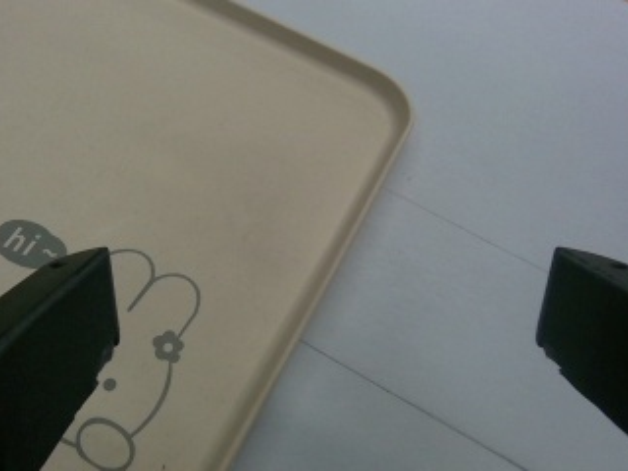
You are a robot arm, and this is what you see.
Measured in 3D, the distance from the beige tray at (342,226) to the rabbit drawing at (156,364) is 10 cm.
The distance from the camera to the rabbit drawing at (156,364) comes out to 16 cm.
Behind the surface at (328,403), at a greater camera distance, sits the surface at (362,30), by 12 cm.
Of the surface at (183,273) and the beige tray at (342,226), the one nearer the lens is the surface at (183,273).
The distance between the lens and the surface at (207,334) is 17 cm.
Straight-line distance, the surface at (156,154) to the surface at (362,30): 16 cm.
The estimated depth of the surface at (91,116) from the camera is 21 cm.
